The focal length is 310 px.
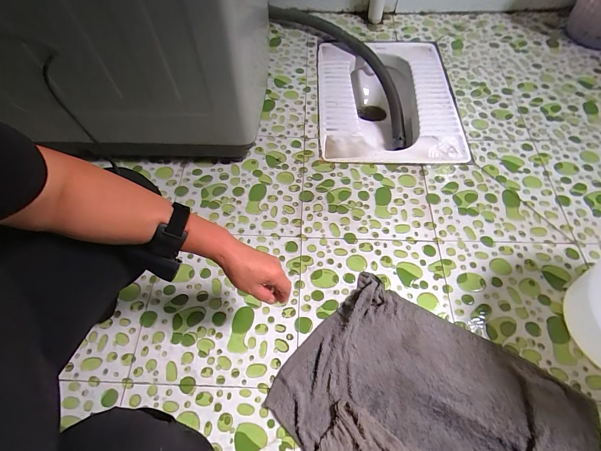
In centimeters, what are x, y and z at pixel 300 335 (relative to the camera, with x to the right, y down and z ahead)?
(-0.1, 20.8, 58.9)

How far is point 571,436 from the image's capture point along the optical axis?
49.4 centimetres

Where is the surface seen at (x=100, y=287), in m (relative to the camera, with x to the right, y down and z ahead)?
(-0.278, 0.086, 0.431)

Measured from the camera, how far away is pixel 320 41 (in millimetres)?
1042

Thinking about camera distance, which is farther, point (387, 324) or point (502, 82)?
point (502, 82)

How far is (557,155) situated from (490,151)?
162mm

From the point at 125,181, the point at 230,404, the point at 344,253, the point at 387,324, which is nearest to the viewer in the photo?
the point at 125,181

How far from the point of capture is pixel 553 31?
109.3 centimetres

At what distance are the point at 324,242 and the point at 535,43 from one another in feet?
3.45

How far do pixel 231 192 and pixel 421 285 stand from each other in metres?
0.47

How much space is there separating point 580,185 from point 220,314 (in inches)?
34.96

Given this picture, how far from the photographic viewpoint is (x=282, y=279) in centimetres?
45.2

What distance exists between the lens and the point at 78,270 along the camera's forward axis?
16.09 inches

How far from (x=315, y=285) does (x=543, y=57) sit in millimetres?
1083

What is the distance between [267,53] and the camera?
3.221 ft

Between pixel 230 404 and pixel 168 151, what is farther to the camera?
pixel 168 151

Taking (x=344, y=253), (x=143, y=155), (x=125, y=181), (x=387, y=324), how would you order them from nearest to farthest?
(x=125, y=181) < (x=387, y=324) < (x=344, y=253) < (x=143, y=155)

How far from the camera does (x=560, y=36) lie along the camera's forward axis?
1063 mm

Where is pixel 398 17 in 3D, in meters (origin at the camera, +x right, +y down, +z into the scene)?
(0.357, -0.758, 1.134)

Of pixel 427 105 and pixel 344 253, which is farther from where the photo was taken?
pixel 427 105

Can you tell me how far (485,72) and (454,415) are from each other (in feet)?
3.20

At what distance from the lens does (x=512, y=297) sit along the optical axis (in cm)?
61.8

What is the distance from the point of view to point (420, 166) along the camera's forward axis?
793 millimetres
